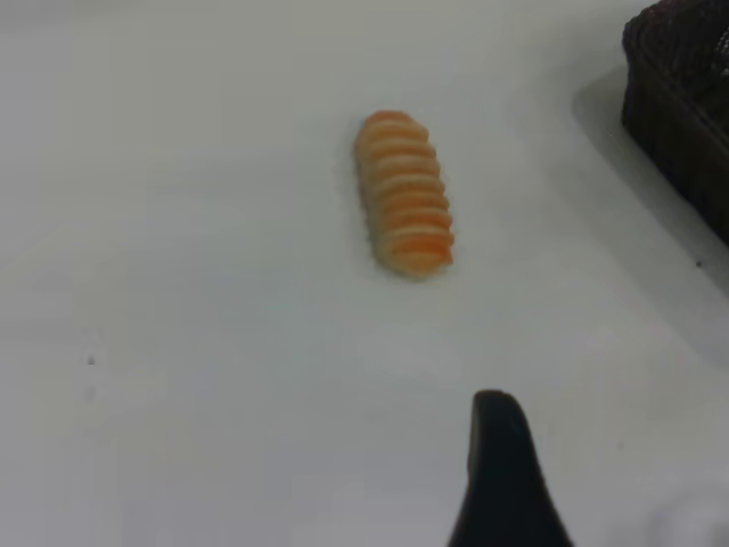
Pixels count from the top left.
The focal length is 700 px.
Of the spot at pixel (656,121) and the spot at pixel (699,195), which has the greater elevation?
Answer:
The spot at pixel (656,121) is higher.
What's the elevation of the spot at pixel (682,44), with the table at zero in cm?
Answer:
It's 6.4 centimeters up.
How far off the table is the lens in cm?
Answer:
It's 47.7 centimeters up.
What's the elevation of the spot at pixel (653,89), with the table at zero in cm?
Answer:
It's 8.3 centimeters up.
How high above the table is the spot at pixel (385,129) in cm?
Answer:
Its height is 3.4 centimeters.
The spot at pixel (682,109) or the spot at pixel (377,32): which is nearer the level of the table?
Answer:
The spot at pixel (377,32) is lower.
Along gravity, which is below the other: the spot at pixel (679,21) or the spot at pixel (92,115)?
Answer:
The spot at pixel (92,115) is lower.
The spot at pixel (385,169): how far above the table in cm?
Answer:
Its height is 3.5 centimeters.
